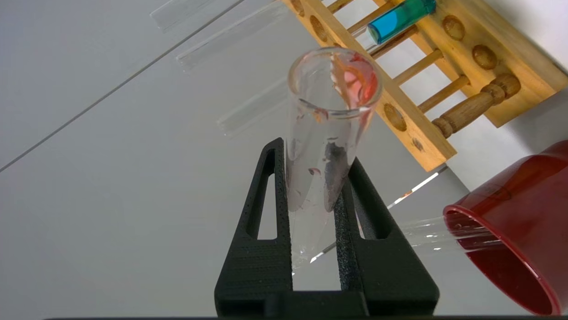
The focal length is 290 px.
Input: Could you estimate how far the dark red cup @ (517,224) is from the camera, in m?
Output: around 0.170 m
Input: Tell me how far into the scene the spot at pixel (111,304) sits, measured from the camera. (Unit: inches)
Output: around 17.0 in
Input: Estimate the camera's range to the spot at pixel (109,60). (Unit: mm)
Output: around 506 mm
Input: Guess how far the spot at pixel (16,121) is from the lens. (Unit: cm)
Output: around 51.9 cm
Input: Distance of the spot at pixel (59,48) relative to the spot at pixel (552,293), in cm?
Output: around 72.5 cm
